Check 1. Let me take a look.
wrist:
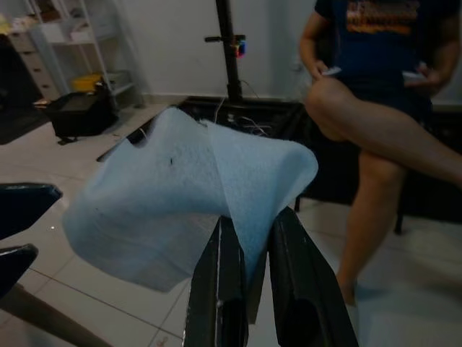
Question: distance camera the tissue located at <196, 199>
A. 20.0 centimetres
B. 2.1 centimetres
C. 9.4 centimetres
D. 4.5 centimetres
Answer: C

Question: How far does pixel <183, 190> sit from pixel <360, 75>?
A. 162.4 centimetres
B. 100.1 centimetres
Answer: B

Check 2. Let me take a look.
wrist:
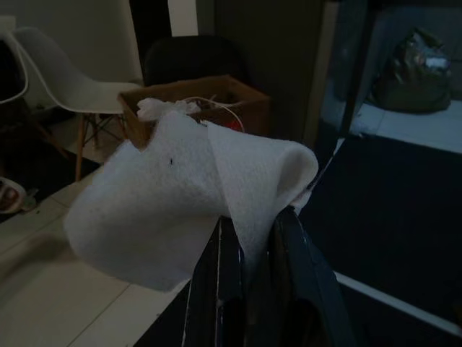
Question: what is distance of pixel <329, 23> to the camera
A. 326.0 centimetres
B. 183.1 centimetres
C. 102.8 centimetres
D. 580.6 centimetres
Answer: C

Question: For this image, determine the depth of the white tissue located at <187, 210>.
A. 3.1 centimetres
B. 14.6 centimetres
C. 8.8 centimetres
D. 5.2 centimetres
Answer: C

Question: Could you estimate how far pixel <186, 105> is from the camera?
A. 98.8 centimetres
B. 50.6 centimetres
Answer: A

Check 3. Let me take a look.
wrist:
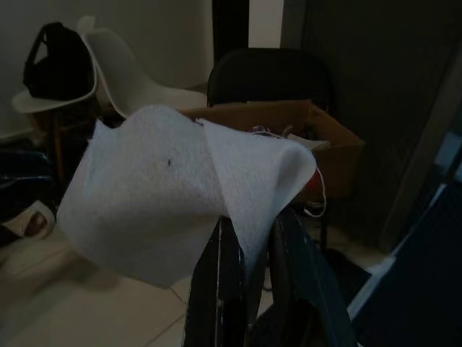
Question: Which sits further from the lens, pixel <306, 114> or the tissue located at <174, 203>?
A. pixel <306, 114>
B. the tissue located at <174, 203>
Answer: A

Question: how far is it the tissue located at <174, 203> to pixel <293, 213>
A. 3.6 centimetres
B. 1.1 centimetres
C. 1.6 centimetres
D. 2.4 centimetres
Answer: A

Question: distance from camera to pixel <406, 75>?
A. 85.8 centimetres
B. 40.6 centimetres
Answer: A

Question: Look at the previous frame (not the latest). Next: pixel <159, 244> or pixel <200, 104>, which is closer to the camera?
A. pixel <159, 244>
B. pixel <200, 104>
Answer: A

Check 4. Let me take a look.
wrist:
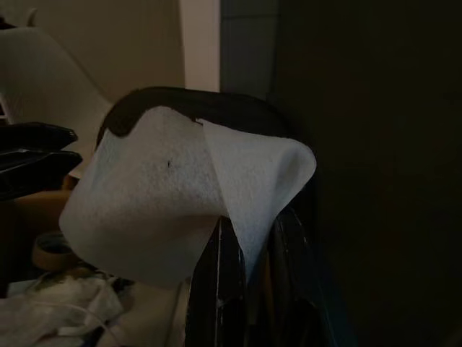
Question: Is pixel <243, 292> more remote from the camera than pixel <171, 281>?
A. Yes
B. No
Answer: B

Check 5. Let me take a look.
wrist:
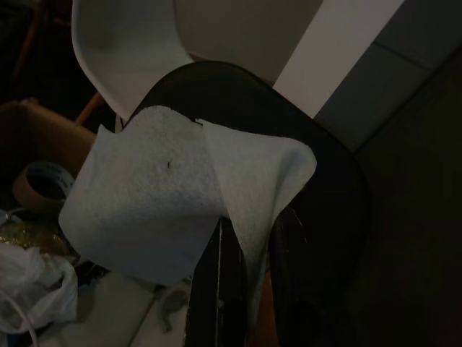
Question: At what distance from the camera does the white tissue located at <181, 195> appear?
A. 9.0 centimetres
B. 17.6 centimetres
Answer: A

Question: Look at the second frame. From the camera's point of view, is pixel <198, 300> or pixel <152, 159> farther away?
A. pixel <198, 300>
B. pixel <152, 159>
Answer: B

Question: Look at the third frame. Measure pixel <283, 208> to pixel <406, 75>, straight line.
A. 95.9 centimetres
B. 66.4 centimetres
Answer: A

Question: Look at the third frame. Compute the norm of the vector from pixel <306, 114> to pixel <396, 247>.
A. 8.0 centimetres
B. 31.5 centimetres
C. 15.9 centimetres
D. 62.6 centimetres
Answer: D

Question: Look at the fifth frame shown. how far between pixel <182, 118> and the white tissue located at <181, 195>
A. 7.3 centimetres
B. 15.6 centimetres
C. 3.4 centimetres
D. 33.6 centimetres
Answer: C

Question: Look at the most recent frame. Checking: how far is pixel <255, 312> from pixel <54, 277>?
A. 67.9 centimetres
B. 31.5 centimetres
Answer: B

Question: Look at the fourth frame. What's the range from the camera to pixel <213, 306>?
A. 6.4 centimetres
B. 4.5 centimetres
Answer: A

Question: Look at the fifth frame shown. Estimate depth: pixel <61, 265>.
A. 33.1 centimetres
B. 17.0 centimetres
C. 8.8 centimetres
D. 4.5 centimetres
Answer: A

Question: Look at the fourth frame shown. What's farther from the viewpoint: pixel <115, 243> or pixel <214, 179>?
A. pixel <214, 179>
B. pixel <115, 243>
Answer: B

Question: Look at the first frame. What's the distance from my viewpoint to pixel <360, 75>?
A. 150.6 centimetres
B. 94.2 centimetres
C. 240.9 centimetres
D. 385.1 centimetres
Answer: B

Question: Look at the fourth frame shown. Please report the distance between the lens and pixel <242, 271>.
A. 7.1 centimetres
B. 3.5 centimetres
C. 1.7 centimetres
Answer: A

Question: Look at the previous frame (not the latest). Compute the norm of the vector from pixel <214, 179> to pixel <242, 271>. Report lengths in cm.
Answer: 2.7 centimetres

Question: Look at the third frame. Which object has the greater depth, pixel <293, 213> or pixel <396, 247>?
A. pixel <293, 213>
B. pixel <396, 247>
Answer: B

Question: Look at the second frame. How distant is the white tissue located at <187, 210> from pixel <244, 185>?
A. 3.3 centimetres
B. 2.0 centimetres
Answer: B

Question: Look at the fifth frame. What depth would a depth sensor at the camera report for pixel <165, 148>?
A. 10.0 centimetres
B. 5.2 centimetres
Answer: A

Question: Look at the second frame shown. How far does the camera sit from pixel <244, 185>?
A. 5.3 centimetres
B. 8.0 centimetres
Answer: B

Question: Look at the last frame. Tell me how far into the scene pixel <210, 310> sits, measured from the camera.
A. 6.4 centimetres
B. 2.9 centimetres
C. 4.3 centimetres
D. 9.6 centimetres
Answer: A

